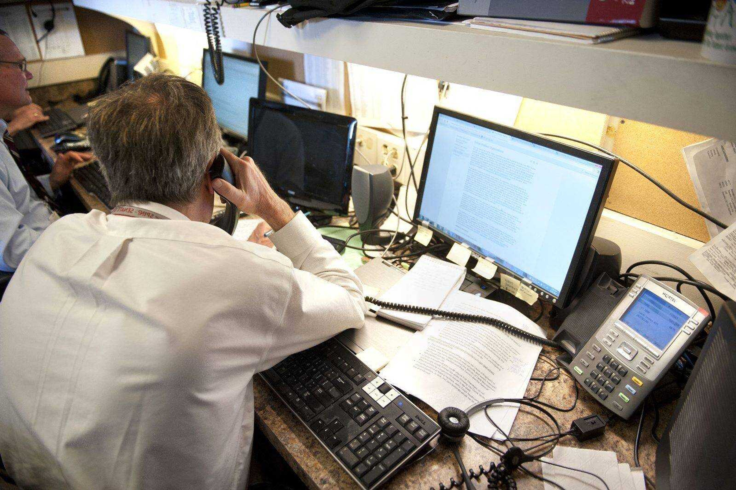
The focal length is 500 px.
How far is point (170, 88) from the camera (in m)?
0.967
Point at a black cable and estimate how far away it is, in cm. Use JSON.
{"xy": [645, 176], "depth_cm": 112.2}
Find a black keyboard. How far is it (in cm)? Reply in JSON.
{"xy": [351, 412], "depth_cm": 94.8}
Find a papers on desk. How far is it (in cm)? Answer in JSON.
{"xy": [469, 361], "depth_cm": 105.6}
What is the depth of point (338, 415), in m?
0.942
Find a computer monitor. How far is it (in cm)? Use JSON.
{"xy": [514, 199], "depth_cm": 115.3}
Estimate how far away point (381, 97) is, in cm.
169.1
